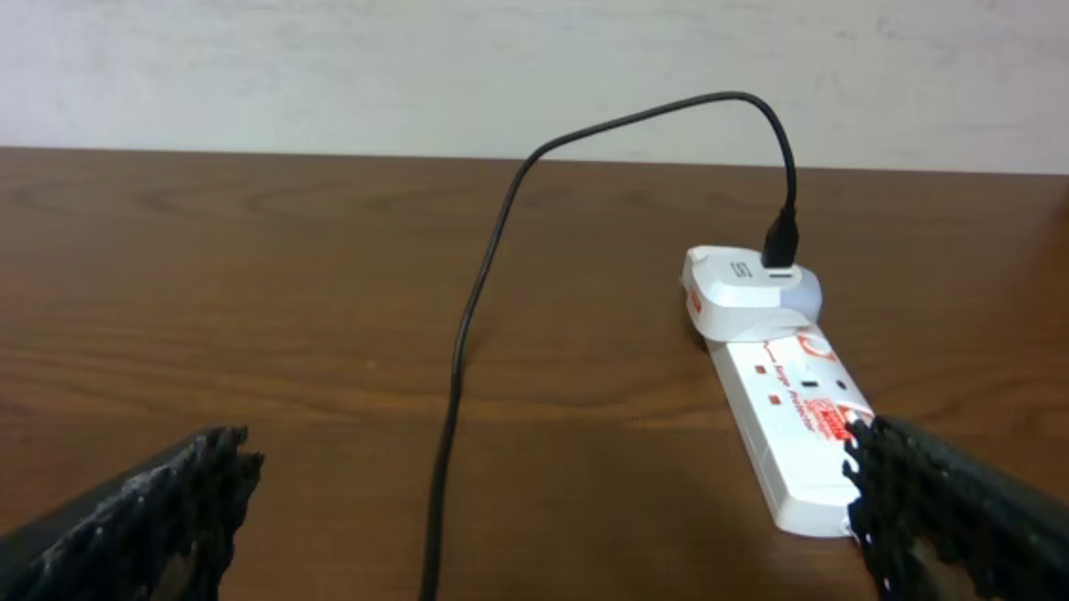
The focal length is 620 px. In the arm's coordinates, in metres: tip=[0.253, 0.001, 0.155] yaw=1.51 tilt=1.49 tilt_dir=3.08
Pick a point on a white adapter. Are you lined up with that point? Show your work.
White adapter: at (797, 400)
Where the gripper would land if lowered straight down: below the image
Gap right in the image ≈ 0.128 m
Gap up in the image ≈ 0.165 m
Image right, in the arm's axes = (cos(yaw), sin(yaw)) = (cos(1.51), sin(1.51)) = (0.061, 0.998)
Image up, in the arm's axes = (-sin(yaw), cos(yaw)) = (-0.998, 0.061)
Move = gap right × image right + gap up × image up = 0.128 × (0.061, 0.998) + 0.165 × (-0.998, 0.061) = (-0.157, 0.138) m
Target = tip + move = (0.253, 0.001) + (-0.157, 0.138) = (0.096, 0.139) m
Distance to move = √((-0.157)² + 0.138²) = 0.209 m
Lined up (within 0.02 m)? 0.209 ≥ 0.02, so no
